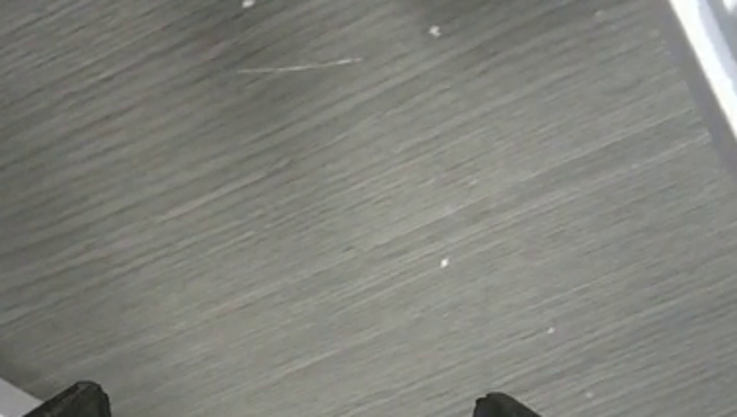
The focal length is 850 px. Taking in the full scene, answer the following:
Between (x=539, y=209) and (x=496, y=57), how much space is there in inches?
2.00

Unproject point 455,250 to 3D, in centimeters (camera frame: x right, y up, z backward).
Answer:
(2.8, -1.4, -27.8)

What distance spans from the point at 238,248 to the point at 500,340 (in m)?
0.094

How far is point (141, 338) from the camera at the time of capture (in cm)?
27.5

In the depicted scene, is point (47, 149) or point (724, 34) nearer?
point (724, 34)

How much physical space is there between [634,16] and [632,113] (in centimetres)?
2.9

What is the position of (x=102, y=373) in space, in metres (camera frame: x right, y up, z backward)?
(-0.091, -0.056, -0.277)

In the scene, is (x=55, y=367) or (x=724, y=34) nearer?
(x=724, y=34)

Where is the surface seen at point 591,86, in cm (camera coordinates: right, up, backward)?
(6.7, 3.6, -26.9)

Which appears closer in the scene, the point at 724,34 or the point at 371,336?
the point at 724,34

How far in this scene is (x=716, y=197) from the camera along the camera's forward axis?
0.283 meters

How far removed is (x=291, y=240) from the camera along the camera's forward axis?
272 mm

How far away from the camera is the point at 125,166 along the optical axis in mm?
259

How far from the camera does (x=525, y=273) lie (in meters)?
0.283

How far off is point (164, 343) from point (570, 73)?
0.155m

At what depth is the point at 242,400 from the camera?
28.5 cm

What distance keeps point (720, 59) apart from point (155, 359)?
210mm

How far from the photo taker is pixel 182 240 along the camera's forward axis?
26.8 centimetres

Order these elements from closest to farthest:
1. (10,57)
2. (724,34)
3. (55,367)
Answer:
1. (724,34)
2. (10,57)
3. (55,367)

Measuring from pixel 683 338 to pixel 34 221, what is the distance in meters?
0.221

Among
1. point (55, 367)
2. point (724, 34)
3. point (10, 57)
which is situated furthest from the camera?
point (55, 367)

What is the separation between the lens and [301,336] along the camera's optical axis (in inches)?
11.06

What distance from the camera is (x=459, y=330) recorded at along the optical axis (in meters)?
0.287
